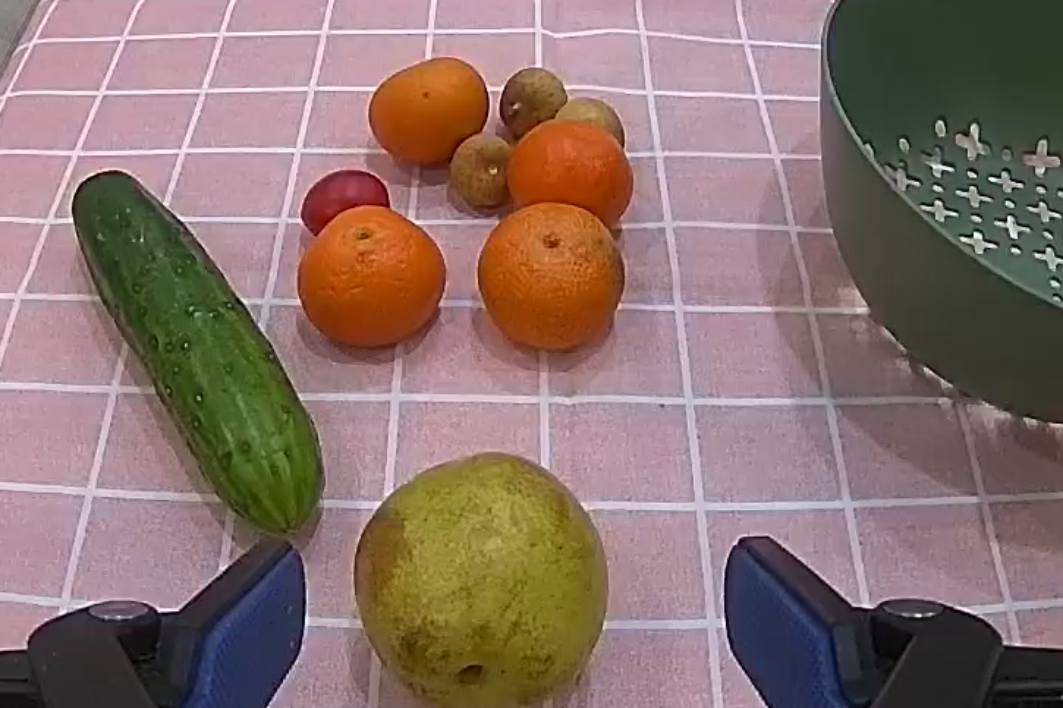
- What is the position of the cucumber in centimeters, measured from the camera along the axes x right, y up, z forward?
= (-8.3, -2.1, 29.9)
